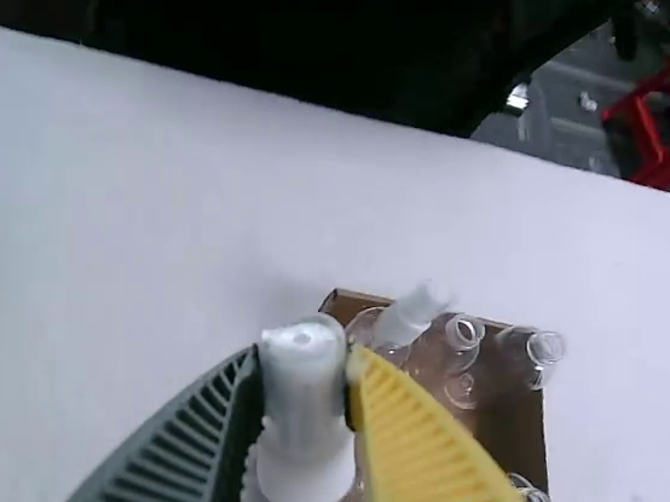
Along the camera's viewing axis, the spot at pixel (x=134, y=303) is 15.0in out.
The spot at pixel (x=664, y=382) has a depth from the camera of 20.0in.
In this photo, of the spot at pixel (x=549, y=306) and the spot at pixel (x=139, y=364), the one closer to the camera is the spot at pixel (x=139, y=364).
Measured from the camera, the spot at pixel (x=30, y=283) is 14.3in away.
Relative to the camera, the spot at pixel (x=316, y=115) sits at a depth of 20.1in.
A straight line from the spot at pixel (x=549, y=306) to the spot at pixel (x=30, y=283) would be 16.7in long.
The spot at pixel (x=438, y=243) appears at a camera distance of 19.4in.
